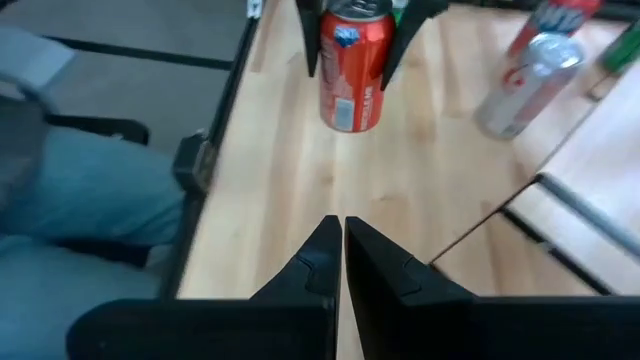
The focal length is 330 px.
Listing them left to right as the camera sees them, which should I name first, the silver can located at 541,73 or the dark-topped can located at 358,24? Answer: The dark-topped can
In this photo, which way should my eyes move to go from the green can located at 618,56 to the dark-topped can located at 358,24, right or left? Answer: Left
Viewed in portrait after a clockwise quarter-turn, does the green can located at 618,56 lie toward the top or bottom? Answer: Bottom
